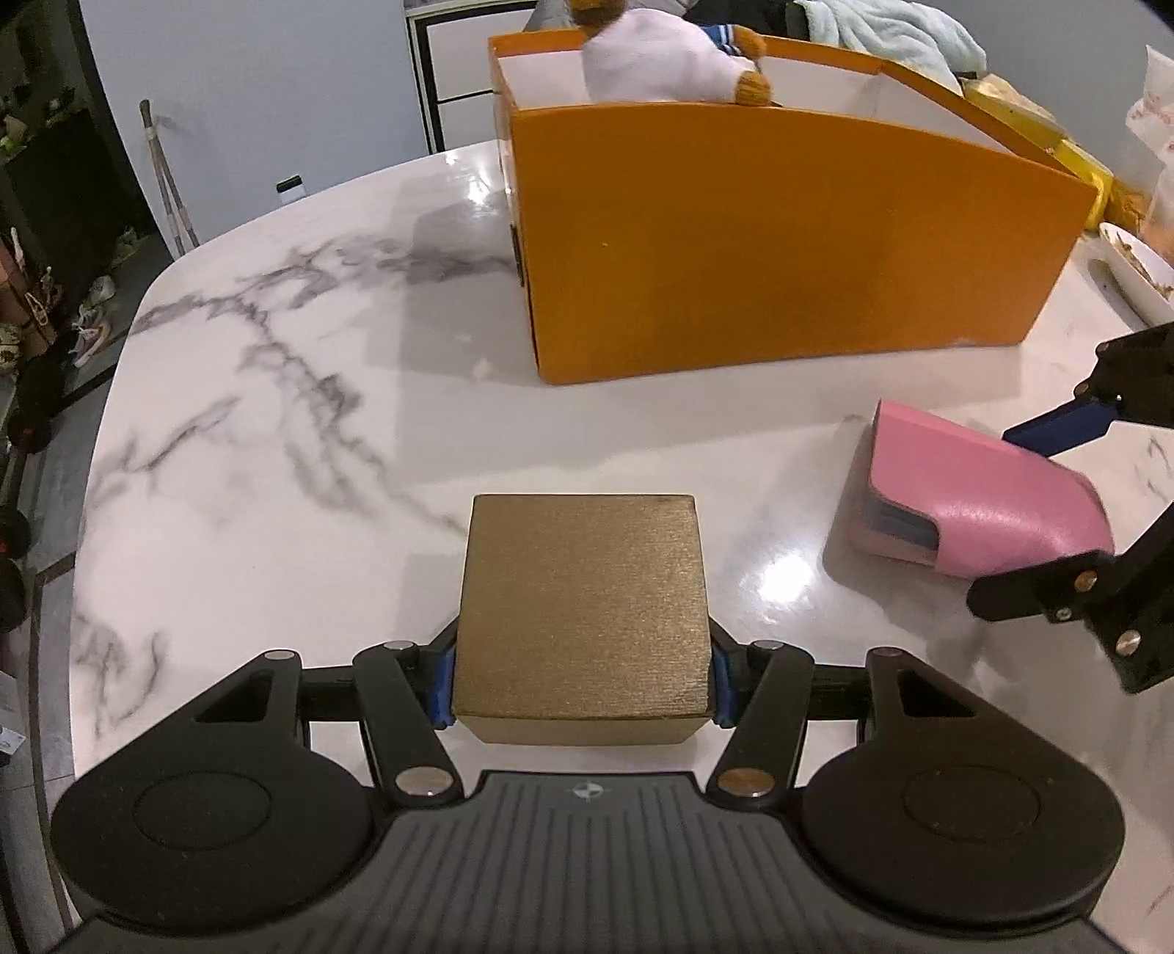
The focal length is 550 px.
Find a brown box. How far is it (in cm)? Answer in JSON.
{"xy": [585, 614], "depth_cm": 11.6}
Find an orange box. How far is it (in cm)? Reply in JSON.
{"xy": [870, 213], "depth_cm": 15.2}
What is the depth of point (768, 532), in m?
0.169
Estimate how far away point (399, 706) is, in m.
0.076
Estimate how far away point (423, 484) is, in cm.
18.1
